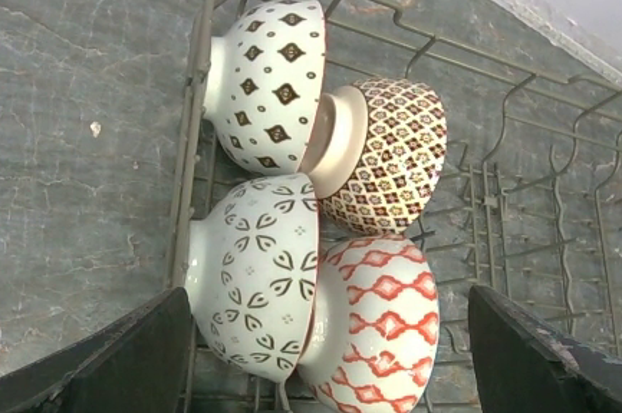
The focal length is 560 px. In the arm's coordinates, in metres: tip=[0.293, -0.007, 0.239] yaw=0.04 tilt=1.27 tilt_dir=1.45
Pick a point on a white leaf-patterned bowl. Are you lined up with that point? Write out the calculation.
White leaf-patterned bowl: pixel (256, 277)
Spot straight below the gripper: (166, 373)
Error right in the image ≈ 0.017 m
Error up in the image ≈ 0.034 m
Image right, in the arm's axes = (cos(yaw), sin(yaw)) = (cos(0.04), sin(0.04)) = (0.999, 0.040)
Image up, in the arm's axes = (-sin(yaw), cos(yaw)) = (-0.040, 0.999)
Move = error right × image right + error up × image up = 0.017 × (0.999, 0.040) + 0.034 × (-0.040, 0.999) = (0.016, 0.035) m
Target = tip + move = (0.293, -0.007) + (0.016, 0.035) = (0.309, 0.028) m
Length of the move = √(0.016² + 0.035²) = 0.038 m
Lined up (within 0.02 m)? 0.038 ≥ 0.02, so no
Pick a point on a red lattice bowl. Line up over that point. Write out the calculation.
Red lattice bowl: pixel (377, 329)
Spot straight below the gripper: (166, 373)
Error right in the image ≈ 0.085 m
Error up in the image ≈ 0.016 m
Image right, in the arm's axes = (cos(yaw), sin(yaw)) = (cos(0.04), sin(0.04)) = (0.999, 0.040)
Image up, in the arm's axes = (-sin(yaw), cos(yaw)) = (-0.040, 0.999)
Move = error right × image right + error up × image up = 0.085 × (0.999, 0.040) + 0.016 × (-0.040, 0.999) = (0.084, 0.019) m
Target = tip + move = (0.293, -0.007) + (0.084, 0.019) = (0.377, 0.012) m
Length of the move = √(0.084² + 0.019²) = 0.086 m
Lined up before moving (within 0.02 m)? 0.086 ≥ 0.02, so no
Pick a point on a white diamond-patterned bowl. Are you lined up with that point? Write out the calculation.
White diamond-patterned bowl: pixel (272, 83)
Spot straight below the gripper: (166, 373)
Error right in the image ≈ 0.022 m
Error up in the image ≈ 0.141 m
Image right, in the arm's axes = (cos(yaw), sin(yaw)) = (cos(0.04), sin(0.04)) = (0.999, 0.040)
Image up, in the arm's axes = (-sin(yaw), cos(yaw)) = (-0.040, 0.999)
Move = error right × image right + error up × image up = 0.022 × (0.999, 0.040) + 0.141 × (-0.040, 0.999) = (0.016, 0.142) m
Target = tip + move = (0.293, -0.007) + (0.016, 0.142) = (0.309, 0.135) m
Length of the move = √(0.016² + 0.142²) = 0.143 m
Lined up (within 0.02 m)? 0.143 ≥ 0.02, so no
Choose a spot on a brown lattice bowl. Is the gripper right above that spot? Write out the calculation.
Brown lattice bowl: pixel (397, 157)
Spot straight below the gripper: (166, 373)
Error right in the image ≈ 0.101 m
Error up in the image ≈ 0.116 m
Image right, in the arm's axes = (cos(yaw), sin(yaw)) = (cos(0.04), sin(0.04)) = (0.999, 0.040)
Image up, in the arm's axes = (-sin(yaw), cos(yaw)) = (-0.040, 0.999)
Move = error right × image right + error up × image up = 0.101 × (0.999, 0.040) + 0.116 × (-0.040, 0.999) = (0.096, 0.120) m
Target = tip + move = (0.293, -0.007) + (0.096, 0.120) = (0.389, 0.113) m
Length of the move = √(0.096² + 0.120²) = 0.154 m
Lined up (within 0.02 m)? 0.154 ≥ 0.02, so no
